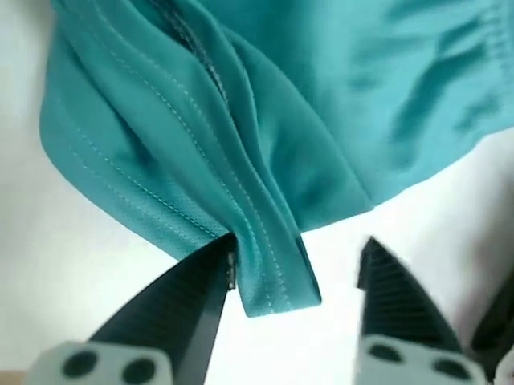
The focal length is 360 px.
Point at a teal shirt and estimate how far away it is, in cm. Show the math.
Position in the image: (265, 273)
Edge pixels: (50, 158), (458, 158)
Apparent span = 458 − 50 = 408 px
Real span ≈ 15.3 cm
Distance = focal length × real span ÷ apparent span = 360 × 15.3 ÷ 408 = 13.5 cm
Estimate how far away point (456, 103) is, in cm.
13.7
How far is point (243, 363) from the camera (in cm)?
16.8
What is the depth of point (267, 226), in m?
0.134
